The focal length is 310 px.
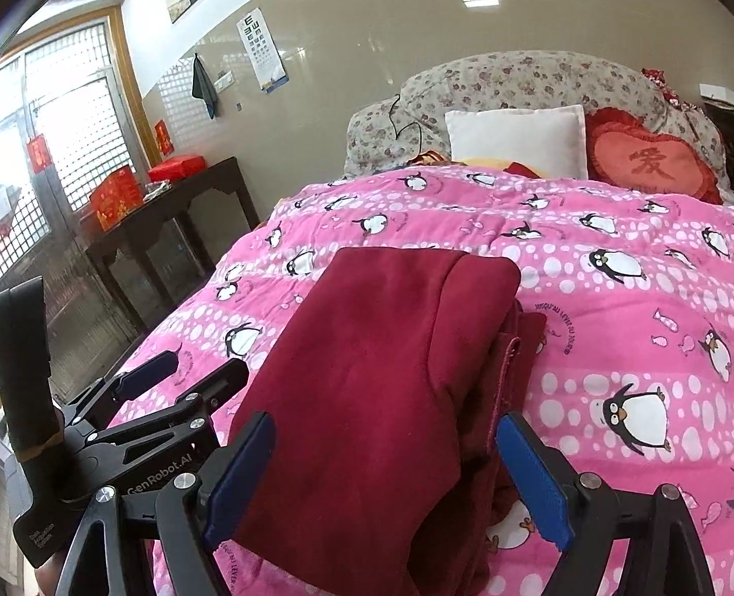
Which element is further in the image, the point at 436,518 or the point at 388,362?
the point at 388,362

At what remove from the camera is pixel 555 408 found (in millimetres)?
170

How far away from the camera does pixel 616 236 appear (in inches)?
10.95

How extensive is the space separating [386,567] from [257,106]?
1843 millimetres

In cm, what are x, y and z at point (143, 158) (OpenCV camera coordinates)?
(-169.2, -111.3, 177.0)

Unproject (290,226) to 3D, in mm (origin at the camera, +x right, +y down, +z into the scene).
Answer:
(-117, -112, 467)

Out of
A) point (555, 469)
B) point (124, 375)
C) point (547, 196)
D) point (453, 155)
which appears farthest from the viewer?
point (453, 155)

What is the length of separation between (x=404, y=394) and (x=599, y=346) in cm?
15.7

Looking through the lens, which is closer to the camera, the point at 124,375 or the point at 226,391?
the point at 226,391

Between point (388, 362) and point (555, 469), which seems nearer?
point (555, 469)

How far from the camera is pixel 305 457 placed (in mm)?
148

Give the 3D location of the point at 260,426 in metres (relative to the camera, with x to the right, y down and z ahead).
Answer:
(-0.036, 0.042, 0.095)

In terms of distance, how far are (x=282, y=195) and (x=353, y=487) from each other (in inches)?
71.20

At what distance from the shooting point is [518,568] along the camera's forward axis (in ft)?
0.338

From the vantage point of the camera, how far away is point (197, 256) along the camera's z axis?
233.5cm

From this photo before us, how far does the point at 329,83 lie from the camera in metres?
1.182

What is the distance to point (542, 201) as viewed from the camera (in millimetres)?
389

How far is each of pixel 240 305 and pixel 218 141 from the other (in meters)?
1.803

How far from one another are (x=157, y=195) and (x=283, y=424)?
1.718 meters

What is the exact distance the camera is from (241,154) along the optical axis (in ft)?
5.402

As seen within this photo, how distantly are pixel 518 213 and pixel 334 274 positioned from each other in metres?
0.260

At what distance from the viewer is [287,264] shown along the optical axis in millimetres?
411

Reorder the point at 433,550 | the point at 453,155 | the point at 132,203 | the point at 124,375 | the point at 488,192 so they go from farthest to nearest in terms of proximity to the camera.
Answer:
the point at 132,203 > the point at 453,155 > the point at 488,192 > the point at 124,375 > the point at 433,550
